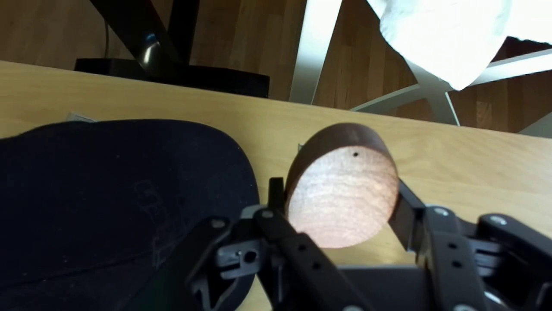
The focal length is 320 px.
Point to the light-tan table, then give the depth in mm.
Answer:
[457,173], 313 mm

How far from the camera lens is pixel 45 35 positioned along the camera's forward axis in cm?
119.8

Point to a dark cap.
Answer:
(129, 194)

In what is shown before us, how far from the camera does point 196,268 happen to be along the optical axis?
96 millimetres

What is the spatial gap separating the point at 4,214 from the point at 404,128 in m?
0.316

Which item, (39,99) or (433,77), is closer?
(39,99)

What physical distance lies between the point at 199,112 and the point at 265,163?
0.085 meters

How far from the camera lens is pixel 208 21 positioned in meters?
1.216

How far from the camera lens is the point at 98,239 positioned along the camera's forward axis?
16.5cm

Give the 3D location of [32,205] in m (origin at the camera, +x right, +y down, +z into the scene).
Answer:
(-0.121, 0.024, 0.157)

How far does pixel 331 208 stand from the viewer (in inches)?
6.14

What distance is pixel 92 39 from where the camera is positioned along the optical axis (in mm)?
1199

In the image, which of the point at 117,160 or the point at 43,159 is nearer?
the point at 43,159

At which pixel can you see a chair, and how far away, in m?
[313, 52], 0.354 m

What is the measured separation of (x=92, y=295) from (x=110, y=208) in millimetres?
45

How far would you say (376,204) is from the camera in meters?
0.155

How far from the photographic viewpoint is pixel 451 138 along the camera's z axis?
322 millimetres

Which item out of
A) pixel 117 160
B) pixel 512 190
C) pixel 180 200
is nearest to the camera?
pixel 117 160

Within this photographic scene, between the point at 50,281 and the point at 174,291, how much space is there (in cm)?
10.1

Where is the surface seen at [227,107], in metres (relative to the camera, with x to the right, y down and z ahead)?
(-0.052, -0.051, 0.323)
